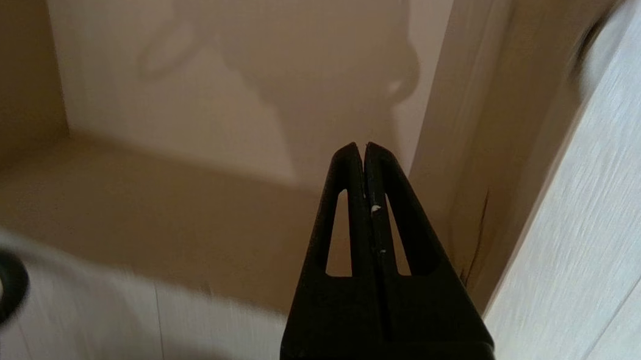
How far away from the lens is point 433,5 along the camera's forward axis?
0.219 m

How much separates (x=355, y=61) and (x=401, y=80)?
30 millimetres

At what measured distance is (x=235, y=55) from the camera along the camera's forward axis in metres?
0.246

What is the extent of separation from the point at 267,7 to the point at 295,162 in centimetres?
10.1

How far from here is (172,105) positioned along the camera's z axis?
0.273 meters

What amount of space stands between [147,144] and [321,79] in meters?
0.141

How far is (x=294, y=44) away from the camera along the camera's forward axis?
0.774 feet

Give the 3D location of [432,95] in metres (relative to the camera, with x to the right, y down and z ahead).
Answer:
(0.069, -0.053, 0.240)

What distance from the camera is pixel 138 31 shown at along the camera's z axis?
253 millimetres

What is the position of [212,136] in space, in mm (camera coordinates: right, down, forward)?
(-76, -30, 276)

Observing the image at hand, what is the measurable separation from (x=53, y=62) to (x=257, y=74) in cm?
14.8

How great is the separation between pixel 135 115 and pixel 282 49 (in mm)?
122

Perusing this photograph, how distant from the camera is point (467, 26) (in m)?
0.220

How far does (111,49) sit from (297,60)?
0.423ft

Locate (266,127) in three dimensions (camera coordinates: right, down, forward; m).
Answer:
(-0.036, -0.035, 0.264)

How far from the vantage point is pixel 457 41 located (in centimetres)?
22.4

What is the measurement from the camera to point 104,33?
25.9 cm

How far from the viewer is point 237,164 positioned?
0.279 meters
